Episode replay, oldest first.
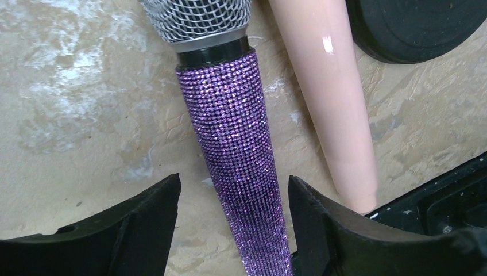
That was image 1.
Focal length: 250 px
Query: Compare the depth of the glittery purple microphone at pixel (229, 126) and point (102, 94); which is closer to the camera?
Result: The glittery purple microphone at pixel (229, 126).
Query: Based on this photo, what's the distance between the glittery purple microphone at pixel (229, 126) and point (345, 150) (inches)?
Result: ~3.3 inches.
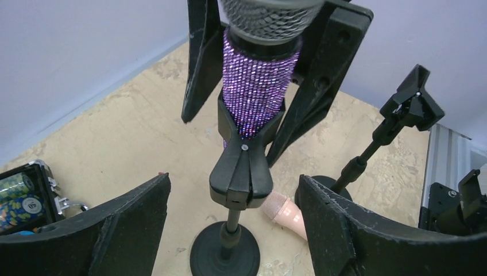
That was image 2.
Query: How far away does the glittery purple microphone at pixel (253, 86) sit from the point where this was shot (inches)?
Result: ~5.4 inches.
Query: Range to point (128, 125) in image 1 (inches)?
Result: ~5.9 inches.
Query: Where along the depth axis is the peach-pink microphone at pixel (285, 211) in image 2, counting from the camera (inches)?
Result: ~15.9 inches.
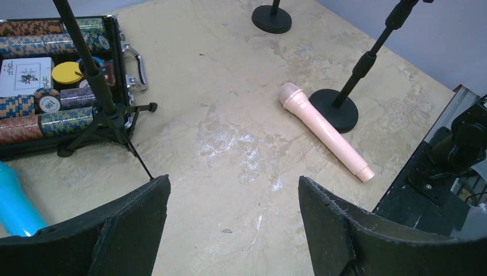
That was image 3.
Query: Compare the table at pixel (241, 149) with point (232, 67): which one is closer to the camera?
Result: The table at pixel (241, 149).
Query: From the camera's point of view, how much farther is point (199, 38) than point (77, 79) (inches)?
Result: ~5.9 inches.
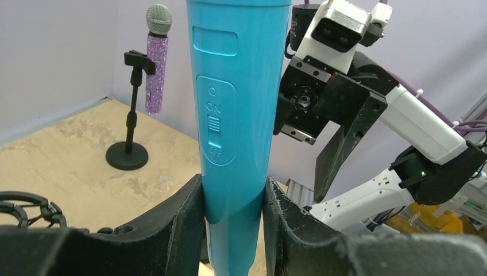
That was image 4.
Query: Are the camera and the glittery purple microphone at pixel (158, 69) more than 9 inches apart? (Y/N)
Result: Y.
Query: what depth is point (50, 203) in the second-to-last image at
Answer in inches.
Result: ~13.4 inches.
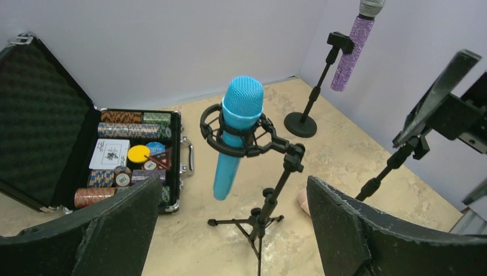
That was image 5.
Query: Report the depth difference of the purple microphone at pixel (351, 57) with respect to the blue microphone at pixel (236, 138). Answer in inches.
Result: ~11.4 inches.
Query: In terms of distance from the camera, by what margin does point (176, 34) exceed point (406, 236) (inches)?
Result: ~23.2 inches.
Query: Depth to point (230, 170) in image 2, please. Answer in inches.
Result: ~5.6 inches.
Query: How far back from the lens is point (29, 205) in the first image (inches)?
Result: ~6.1 inches.
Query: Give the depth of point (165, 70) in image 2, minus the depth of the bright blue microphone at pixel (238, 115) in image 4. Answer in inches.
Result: 21.7 inches.
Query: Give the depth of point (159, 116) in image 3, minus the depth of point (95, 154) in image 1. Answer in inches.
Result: 11.6 inches.
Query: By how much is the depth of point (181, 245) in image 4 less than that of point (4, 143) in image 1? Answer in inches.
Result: 2.1 inches.
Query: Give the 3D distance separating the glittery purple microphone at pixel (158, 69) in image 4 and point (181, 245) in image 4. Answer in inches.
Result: ~20.6 inches.
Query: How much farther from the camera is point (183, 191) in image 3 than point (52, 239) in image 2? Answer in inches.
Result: 12.7 inches.
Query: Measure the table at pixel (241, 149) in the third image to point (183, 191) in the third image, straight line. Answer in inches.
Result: ~4.8 inches.
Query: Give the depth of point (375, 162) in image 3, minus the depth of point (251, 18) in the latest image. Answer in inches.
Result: -10.9 inches.
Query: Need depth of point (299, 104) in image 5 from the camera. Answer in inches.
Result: ~35.4 inches.
